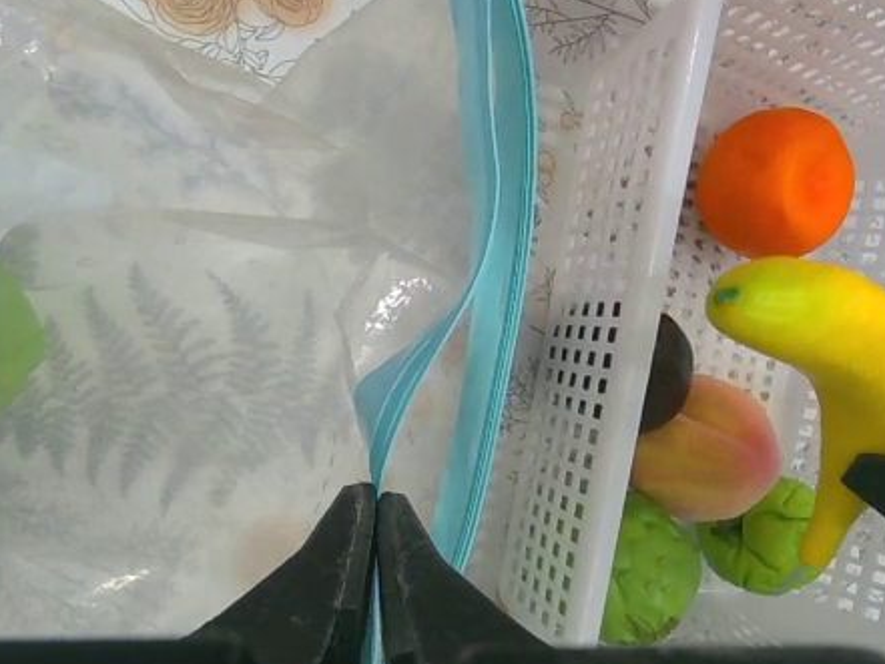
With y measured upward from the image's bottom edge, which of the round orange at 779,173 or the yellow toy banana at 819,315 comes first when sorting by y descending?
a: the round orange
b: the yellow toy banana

a

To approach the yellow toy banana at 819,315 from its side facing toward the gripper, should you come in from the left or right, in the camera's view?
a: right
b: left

b

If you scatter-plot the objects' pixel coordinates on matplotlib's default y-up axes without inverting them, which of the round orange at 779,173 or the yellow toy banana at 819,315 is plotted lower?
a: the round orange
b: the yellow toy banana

a

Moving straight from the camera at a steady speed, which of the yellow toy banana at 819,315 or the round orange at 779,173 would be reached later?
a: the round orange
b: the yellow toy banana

a

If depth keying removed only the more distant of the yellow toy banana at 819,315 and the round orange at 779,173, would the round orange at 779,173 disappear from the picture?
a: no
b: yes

b

